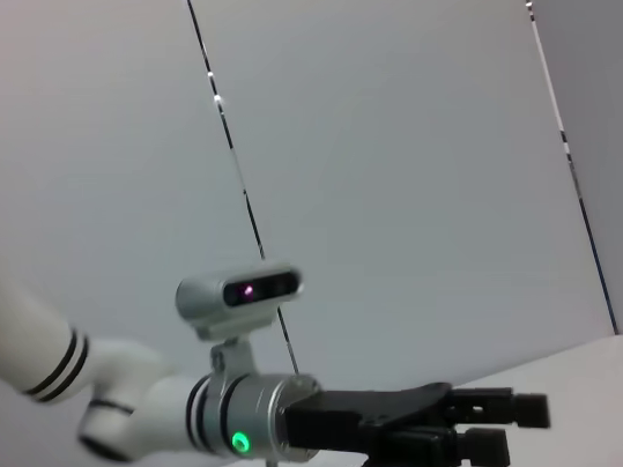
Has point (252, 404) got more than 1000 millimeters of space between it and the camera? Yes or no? no
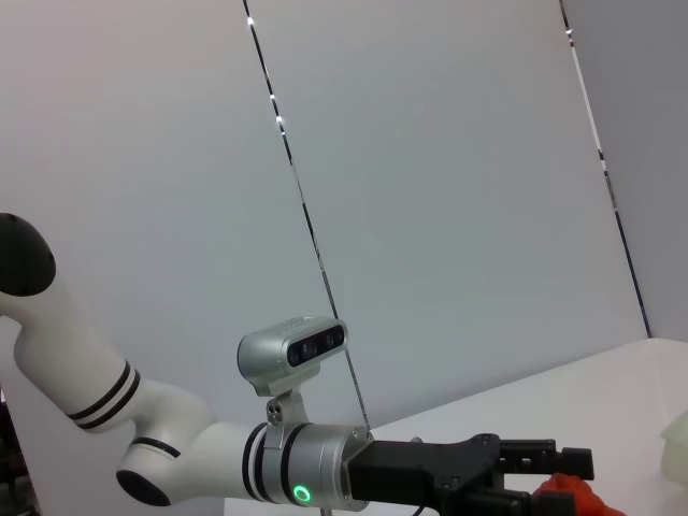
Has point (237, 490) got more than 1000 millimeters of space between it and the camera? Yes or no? no
